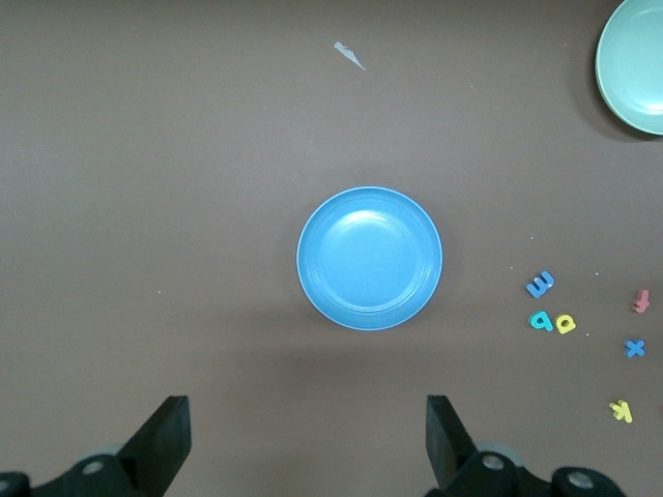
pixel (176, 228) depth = 57.1 centimetres
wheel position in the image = not in view
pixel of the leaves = not in view
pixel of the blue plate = (368, 258)
